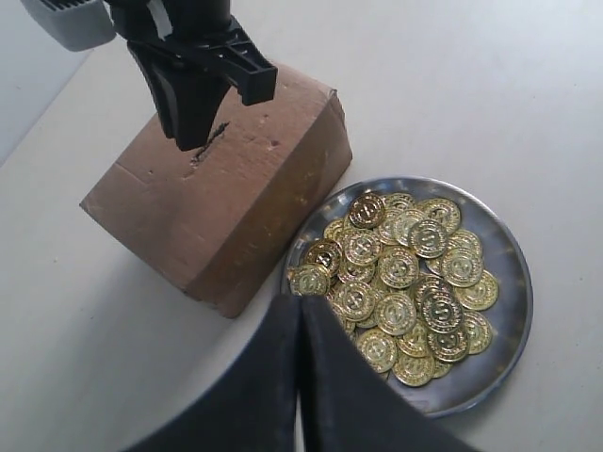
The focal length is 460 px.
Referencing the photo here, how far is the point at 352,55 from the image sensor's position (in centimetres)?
51.0

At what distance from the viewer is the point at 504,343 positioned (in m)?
0.359

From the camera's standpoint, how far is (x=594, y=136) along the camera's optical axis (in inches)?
16.04

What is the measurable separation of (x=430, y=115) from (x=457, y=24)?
0.113m

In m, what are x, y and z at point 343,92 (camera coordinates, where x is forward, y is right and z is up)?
(0.495, 0.046, 0.120)

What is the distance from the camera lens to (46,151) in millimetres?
575

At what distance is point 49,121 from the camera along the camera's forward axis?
594mm

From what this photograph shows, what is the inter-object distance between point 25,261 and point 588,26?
62.8cm

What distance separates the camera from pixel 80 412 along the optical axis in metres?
0.431

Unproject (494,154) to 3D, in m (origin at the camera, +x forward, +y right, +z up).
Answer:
(0.424, 0.176, 0.046)

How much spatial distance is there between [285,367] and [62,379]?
0.452 meters

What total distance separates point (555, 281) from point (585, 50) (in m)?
0.228

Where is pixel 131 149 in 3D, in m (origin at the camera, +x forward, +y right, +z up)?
(0.399, -0.145, 0.048)

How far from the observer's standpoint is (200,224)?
0.352 metres

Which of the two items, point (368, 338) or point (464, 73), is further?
point (464, 73)

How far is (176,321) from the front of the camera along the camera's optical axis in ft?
1.448

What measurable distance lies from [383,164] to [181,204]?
7.82 inches

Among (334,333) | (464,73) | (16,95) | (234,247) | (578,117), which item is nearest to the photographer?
(334,333)

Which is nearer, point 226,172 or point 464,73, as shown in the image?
point 226,172

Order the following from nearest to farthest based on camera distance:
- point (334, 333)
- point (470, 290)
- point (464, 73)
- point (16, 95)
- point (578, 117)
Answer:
point (334, 333) < point (470, 290) < point (578, 117) < point (464, 73) < point (16, 95)

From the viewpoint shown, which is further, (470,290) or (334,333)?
(470,290)

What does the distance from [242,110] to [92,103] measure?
0.298 meters

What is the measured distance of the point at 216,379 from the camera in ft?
1.347
